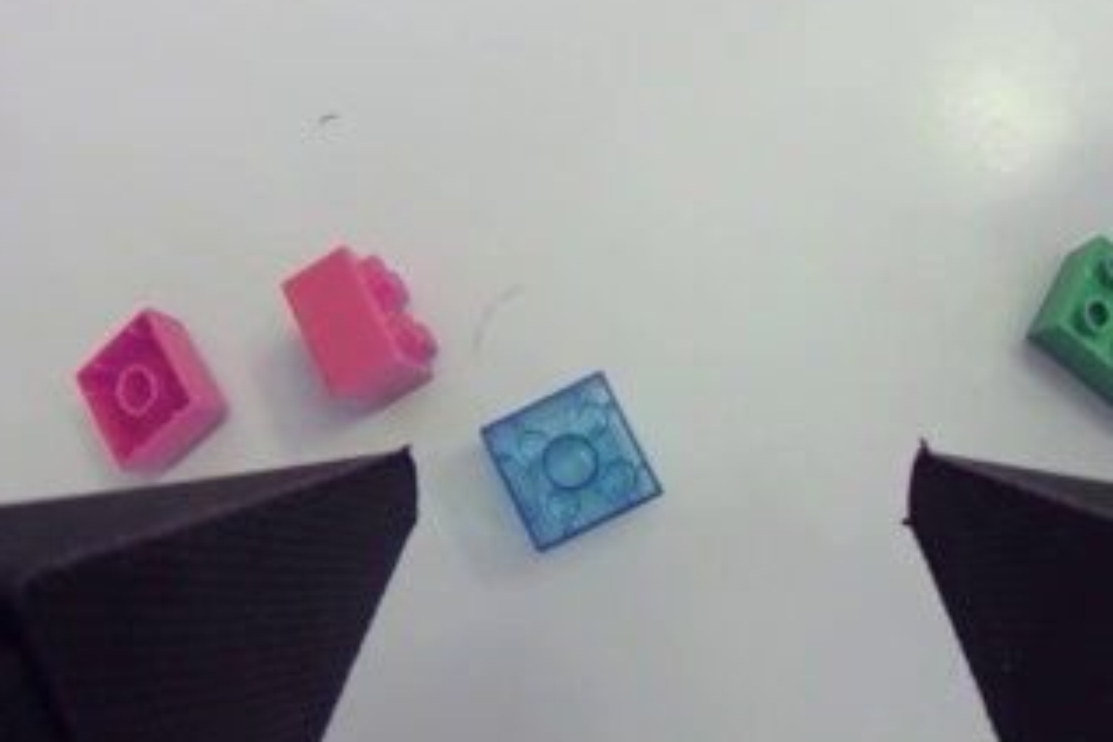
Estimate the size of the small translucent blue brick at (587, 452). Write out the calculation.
Actual size ≈ 3.1 cm
Edges: (509, 492), (631, 431)
Size in pixels = √((631 - 509)² + (492 - 431)²) = 136 px
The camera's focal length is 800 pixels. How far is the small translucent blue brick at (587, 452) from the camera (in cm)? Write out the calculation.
Depth = focal length · actual size / size in pixels = 800 · 3.1 / 136 = 18.2 cm
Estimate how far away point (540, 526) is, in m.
0.169
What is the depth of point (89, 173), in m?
0.210
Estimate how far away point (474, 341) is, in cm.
20.1
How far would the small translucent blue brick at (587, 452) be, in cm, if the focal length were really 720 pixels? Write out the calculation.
Depth = focal length · actual size / size in pixels = 720 · 3.1 / 136 = 16.4 cm
